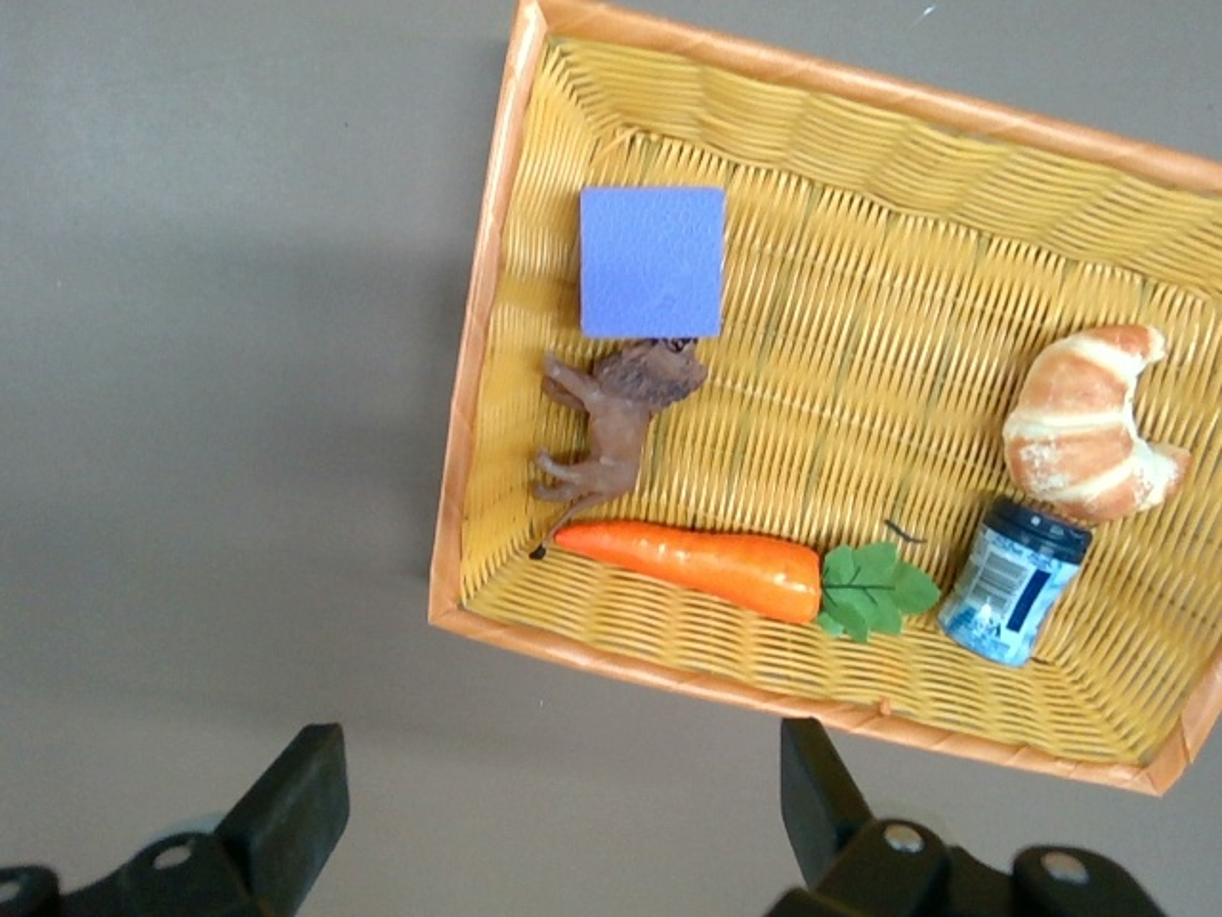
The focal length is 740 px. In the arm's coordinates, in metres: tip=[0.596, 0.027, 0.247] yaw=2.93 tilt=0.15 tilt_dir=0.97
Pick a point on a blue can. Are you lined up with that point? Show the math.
Blue can: at (1016, 579)
Spot straight below the gripper: (613, 471)
Gap right in the image ≈ 0.200 m
Gap up in the image ≈ -0.050 m
Image right, in the arm's axes = (cos(yaw), sin(yaw)) = (cos(2.93), sin(2.93)) = (-0.978, 0.210)
Image up, in the arm's axes = (-sin(yaw), cos(yaw)) = (-0.210, -0.978)
Move = gap right × image right + gap up × image up = 0.200 × (-0.978, 0.210) + (-0.050) × (-0.210, -0.978) = (-0.185, 0.091) m
Target = tip + move = (0.596, 0.027) + (-0.185, 0.091) = (0.411, 0.118) m
Distance to move = √((-0.185)² + 0.091²) = 0.206 m
Lined up (within 0.02 m)? 0.206 ≥ 0.02, so no
